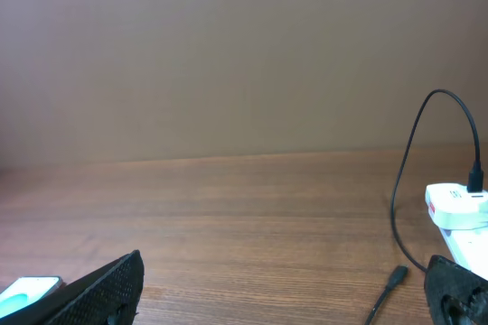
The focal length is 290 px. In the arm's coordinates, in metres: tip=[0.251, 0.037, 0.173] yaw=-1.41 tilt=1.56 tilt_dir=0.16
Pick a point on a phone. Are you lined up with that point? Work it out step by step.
Phone: at (29, 288)
Spot straight below the gripper: below the picture
Offset right in the picture ≈ -0.342 m
Offset up in the picture ≈ 0.186 m
Picture right, in the arm's axes = (cos(yaw), sin(yaw)) = (cos(-1.41), sin(-1.41)) = (0.160, -0.987)
Picture up, in the arm's axes = (-sin(yaw), cos(yaw)) = (0.987, 0.160)
Move = offset right · picture right + offset up · picture up = -0.342 · (0.160, -0.987) + 0.186 · (0.987, 0.160) = (0.129, 0.367) m
New position = tip + move = (0.251, 0.037) + (0.129, 0.367) = (0.380, 0.404) m
Length of the move = √(0.129² + 0.367²) = 0.389 m
Lined up (within 0.02 m)? 0.389 ≥ 0.02, so no
